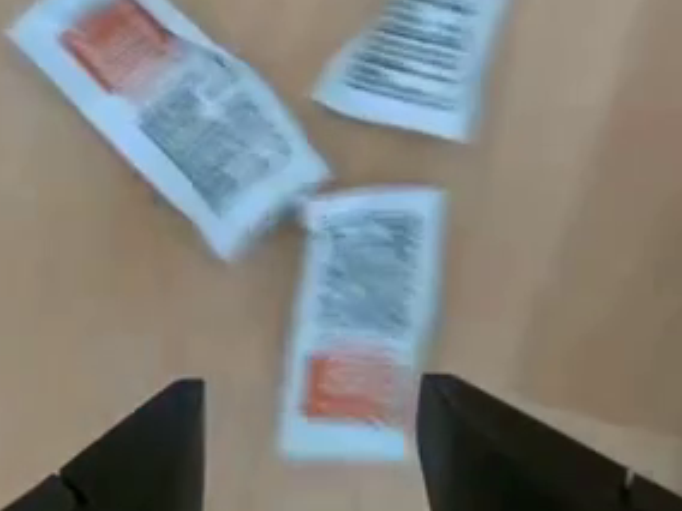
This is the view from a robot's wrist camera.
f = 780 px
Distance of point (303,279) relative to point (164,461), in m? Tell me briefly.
Approximately 0.091 m.
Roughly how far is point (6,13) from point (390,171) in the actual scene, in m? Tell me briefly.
Just about 0.083 m.
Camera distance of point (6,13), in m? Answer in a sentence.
Point (6,13) sits about 0.147 m away.
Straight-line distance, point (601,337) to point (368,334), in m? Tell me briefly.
Roughly 0.049 m in a straight line.
